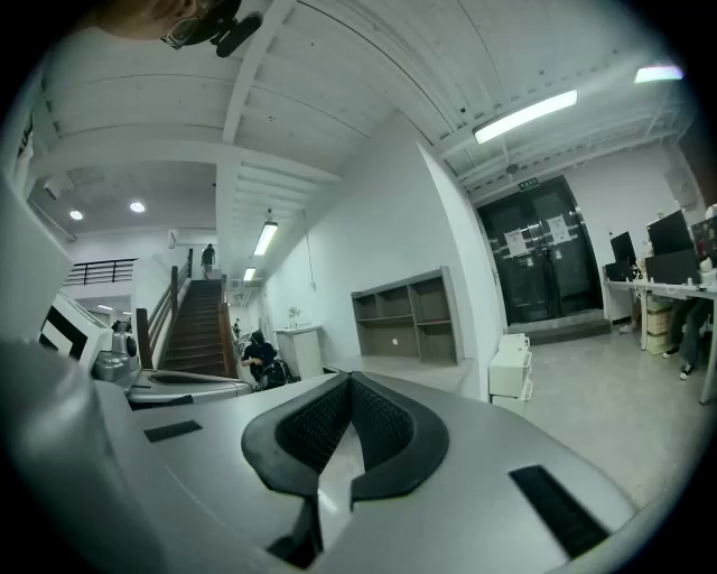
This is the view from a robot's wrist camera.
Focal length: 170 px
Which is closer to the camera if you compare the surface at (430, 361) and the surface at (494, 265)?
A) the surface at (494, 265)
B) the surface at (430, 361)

B

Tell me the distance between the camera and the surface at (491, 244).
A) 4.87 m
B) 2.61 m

B

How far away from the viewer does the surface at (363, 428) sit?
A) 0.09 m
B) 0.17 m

A

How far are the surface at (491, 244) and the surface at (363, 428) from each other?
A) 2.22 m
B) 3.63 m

B

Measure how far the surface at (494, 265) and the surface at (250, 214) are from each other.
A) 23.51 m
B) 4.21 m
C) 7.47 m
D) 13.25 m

B

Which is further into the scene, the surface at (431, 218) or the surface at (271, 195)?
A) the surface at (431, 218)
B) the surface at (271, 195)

B

